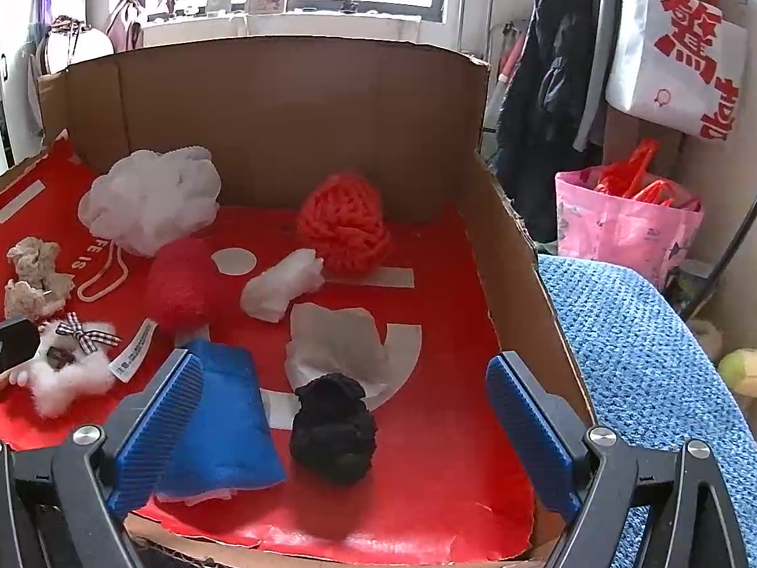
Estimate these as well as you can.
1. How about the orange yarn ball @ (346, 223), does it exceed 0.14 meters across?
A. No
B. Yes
A
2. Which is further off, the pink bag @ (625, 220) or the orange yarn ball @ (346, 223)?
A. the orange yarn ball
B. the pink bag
B
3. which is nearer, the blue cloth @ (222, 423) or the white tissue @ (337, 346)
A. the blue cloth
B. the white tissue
A
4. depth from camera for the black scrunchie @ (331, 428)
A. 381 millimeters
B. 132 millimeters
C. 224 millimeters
B
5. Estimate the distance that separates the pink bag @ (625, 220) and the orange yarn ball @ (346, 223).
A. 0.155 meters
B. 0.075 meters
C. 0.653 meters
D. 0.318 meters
C
